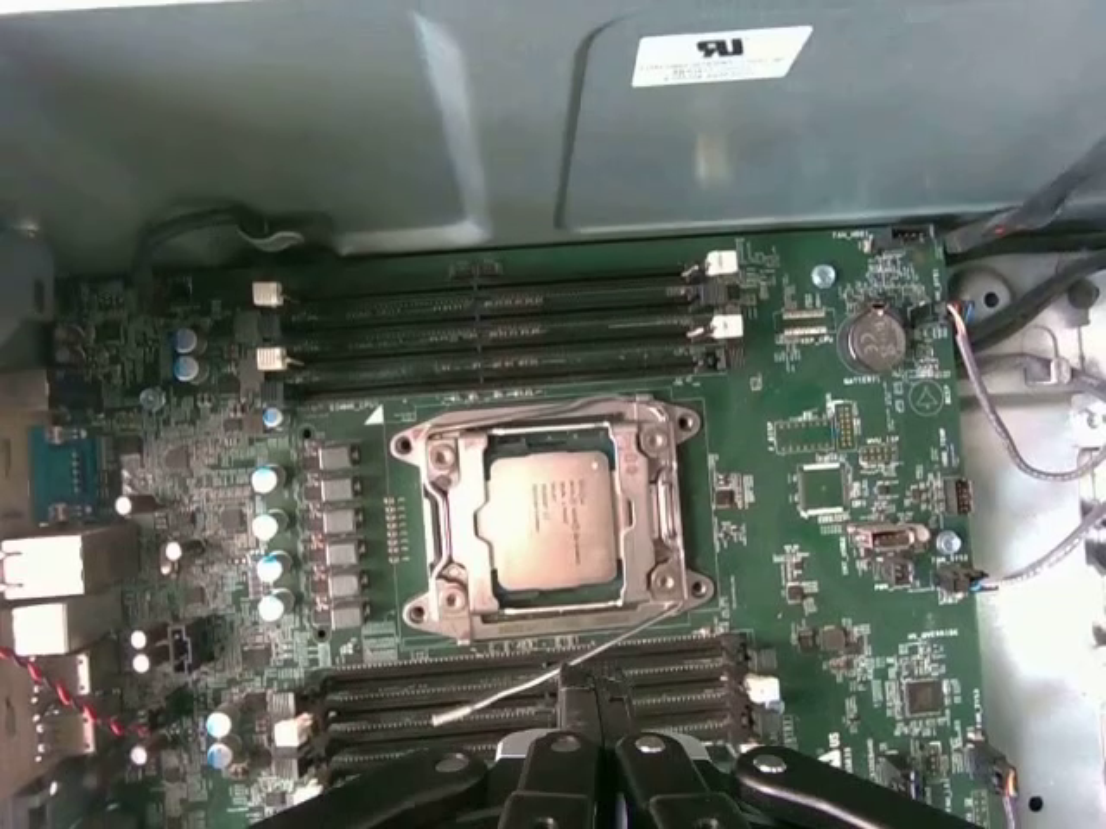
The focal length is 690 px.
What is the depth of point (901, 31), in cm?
12.0
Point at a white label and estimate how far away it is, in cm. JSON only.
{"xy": [747, 52], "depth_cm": 12.3}
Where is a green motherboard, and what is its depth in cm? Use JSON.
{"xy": [251, 401], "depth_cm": 22.6}
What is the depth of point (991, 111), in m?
0.157
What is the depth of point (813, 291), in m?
0.234
